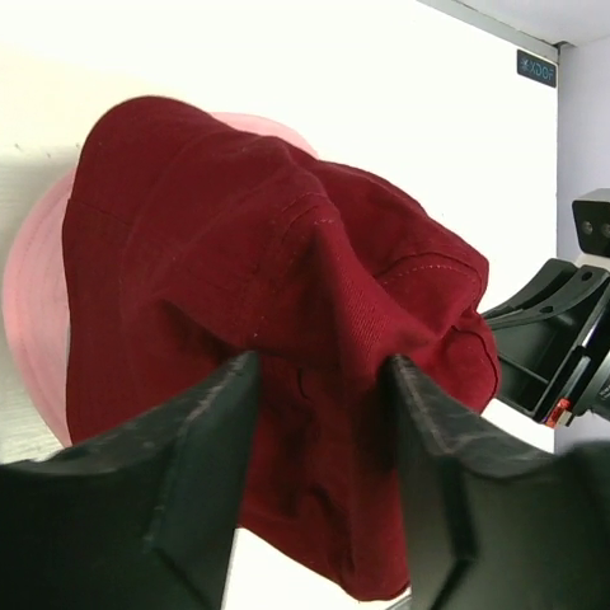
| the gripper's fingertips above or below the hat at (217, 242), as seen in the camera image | below |
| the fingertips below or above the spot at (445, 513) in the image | above |
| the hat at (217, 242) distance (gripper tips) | 1.9 inches |
